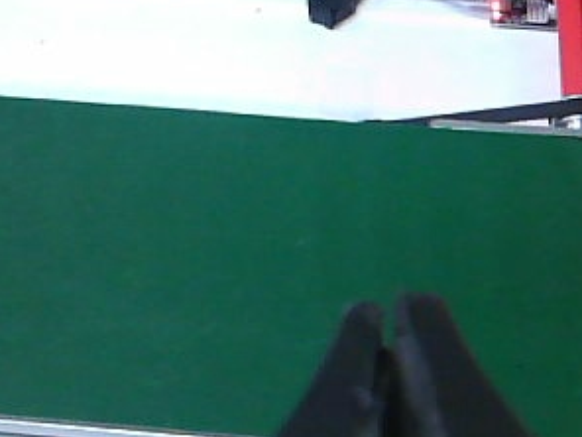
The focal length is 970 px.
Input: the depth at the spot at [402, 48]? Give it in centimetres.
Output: 55.4 centimetres
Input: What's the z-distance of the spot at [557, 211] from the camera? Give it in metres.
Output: 0.390 metres
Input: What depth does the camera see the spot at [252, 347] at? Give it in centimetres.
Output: 36.4 centimetres
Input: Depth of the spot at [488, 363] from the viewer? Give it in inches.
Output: 13.9 inches
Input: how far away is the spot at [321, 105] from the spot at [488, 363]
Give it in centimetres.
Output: 21.7 centimetres
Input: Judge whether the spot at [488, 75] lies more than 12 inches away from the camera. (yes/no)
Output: yes
